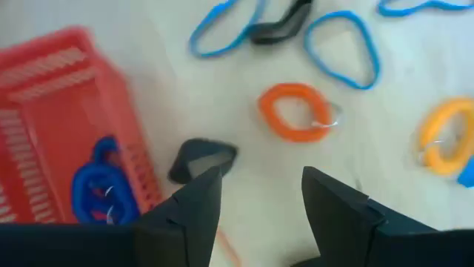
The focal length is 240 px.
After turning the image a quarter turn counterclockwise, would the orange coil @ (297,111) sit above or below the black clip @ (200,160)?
Above.

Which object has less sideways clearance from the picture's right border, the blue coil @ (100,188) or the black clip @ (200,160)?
The black clip.

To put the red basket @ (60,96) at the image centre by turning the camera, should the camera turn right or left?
Left.

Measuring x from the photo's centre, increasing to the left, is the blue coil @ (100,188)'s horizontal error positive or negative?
Positive.

